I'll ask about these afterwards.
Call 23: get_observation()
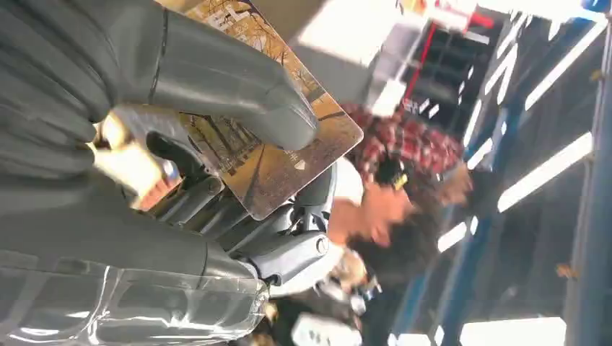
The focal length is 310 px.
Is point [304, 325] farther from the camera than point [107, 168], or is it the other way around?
point [304, 325]
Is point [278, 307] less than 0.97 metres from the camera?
nope
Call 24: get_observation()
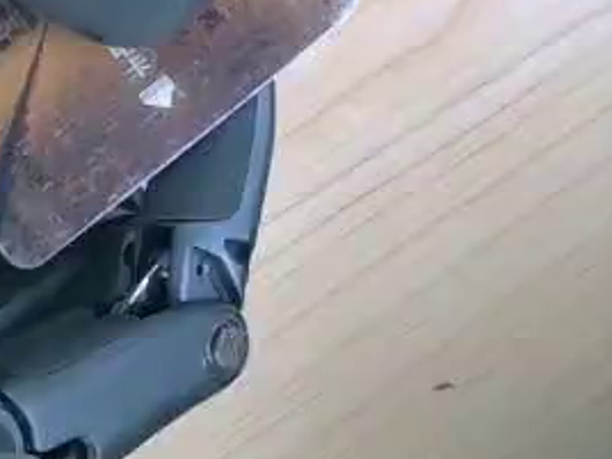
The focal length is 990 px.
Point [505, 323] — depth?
0.33 metres
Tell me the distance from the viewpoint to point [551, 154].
0.32 metres
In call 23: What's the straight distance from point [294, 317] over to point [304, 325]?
0.09 metres
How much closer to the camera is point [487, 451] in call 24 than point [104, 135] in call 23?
0.16 metres
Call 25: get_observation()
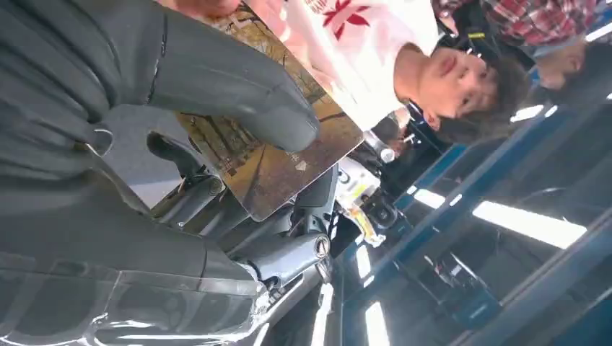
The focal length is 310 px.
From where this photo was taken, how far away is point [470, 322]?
1.88 metres
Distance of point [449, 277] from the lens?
2.00 metres
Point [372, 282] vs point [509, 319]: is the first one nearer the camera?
nope
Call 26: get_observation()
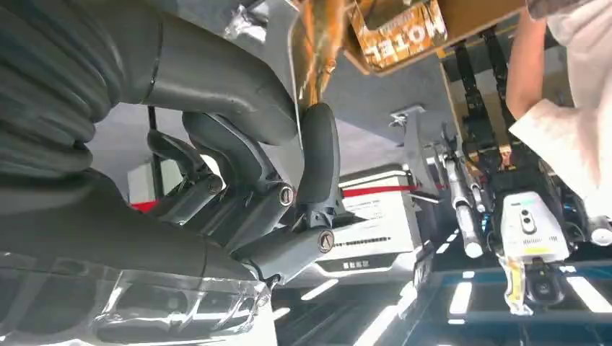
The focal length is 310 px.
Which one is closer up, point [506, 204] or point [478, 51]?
point [506, 204]
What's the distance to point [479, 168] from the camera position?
1.89 metres
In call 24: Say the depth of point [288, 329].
0.27 metres
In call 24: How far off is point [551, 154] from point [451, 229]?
0.05 metres
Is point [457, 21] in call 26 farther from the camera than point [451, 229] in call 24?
nope
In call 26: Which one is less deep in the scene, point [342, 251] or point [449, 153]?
point [449, 153]
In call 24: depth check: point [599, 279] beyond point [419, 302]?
yep
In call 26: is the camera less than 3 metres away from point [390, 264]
nope
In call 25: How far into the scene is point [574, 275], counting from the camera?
2.02 metres
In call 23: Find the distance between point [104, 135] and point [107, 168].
0.06 metres
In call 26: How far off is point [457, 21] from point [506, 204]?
1.81 metres
